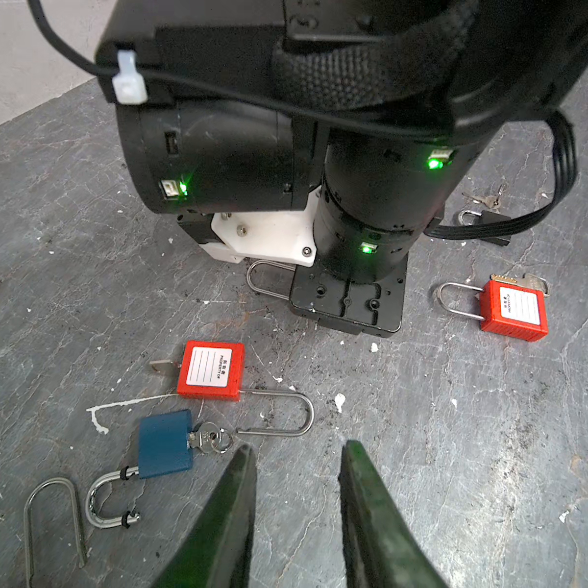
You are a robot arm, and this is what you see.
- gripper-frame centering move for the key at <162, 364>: 106 millimeters left / 88 millimeters down
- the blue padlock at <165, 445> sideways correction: 91 millimeters left
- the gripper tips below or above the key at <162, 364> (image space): below
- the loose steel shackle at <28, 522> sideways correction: 178 millimeters left
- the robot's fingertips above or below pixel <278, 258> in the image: below
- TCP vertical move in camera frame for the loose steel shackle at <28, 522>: down
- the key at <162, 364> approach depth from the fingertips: 147 millimeters
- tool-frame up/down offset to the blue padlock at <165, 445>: 112 millimeters down
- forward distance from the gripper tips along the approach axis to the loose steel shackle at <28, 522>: 69 millimeters
